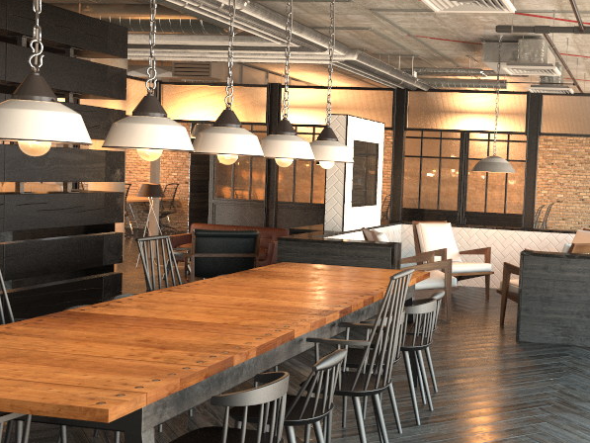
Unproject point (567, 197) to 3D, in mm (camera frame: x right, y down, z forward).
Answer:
(5351, -485, 15601)

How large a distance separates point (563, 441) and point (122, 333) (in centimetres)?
250

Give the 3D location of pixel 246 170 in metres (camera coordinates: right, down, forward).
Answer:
(-0.74, -0.84, 14.18)

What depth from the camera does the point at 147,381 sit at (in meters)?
2.87

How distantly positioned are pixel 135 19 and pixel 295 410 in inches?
227

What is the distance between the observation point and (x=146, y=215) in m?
19.3

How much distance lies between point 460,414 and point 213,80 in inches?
347

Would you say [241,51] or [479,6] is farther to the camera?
[241,51]

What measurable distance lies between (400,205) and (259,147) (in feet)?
26.1

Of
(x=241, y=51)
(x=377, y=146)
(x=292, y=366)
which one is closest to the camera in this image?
(x=292, y=366)

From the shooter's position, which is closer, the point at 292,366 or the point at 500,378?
the point at 500,378

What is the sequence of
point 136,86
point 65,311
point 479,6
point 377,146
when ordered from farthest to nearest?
point 136,86 > point 377,146 > point 479,6 > point 65,311

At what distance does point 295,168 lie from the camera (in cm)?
1382

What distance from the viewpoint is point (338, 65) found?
32.3 ft

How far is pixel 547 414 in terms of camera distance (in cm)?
503

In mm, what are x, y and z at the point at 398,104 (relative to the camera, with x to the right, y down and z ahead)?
(1511, -1711, 11996)

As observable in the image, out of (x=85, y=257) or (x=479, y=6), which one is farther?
(x=85, y=257)

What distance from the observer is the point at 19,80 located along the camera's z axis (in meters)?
7.11

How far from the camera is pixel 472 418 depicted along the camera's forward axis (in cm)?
499

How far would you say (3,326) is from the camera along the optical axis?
3815mm

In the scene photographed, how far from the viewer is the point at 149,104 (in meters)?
3.63

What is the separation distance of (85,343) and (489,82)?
9754 millimetres

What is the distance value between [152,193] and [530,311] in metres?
6.73
